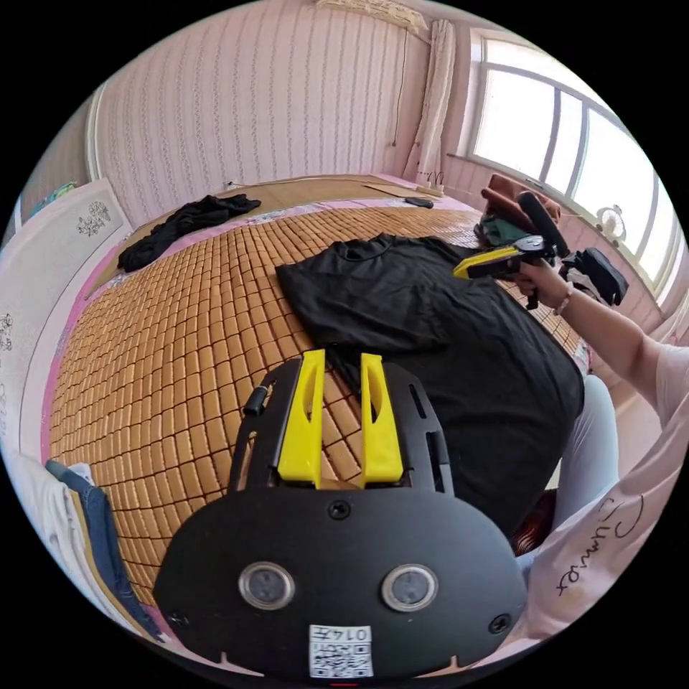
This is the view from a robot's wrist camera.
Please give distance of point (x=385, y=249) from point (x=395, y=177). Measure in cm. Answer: Approximately 177.9 centimeters.
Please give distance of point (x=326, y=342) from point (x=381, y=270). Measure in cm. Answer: Approximately 25.1 centimeters.
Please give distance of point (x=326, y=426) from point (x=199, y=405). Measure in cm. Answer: Approximately 19.1 centimeters.
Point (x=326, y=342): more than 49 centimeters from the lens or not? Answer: No.
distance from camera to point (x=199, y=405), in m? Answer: Approximately 0.244 meters.
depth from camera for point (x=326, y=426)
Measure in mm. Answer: Approximately 239 millimeters.
